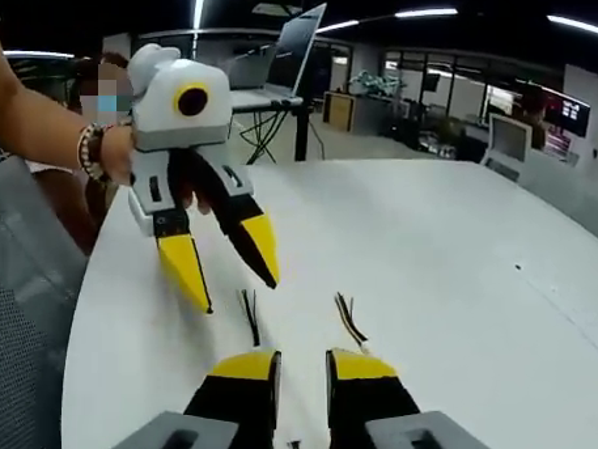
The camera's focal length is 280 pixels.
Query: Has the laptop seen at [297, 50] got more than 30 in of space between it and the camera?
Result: no
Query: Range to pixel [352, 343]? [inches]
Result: 8.9 in
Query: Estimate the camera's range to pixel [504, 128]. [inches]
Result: 64.8 in
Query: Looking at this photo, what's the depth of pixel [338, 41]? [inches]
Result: 195.4 in
